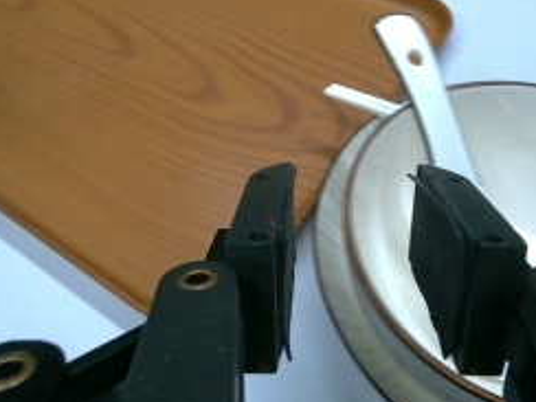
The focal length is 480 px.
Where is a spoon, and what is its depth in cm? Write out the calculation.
Position in the image: (425, 88)
Endpoints: (415, 109), (448, 95)
Size in pixels = sqrt((448 - 415)^2 + (109 - 95)^2) = 36 px
Physical size: about 1.3 cm
Distance from the camera = focal length * physical size / size in pixels = 480 * 1.3 / 36 = 17.3 cm
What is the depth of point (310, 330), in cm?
19.3
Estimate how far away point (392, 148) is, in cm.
16.6
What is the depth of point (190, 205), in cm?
23.0
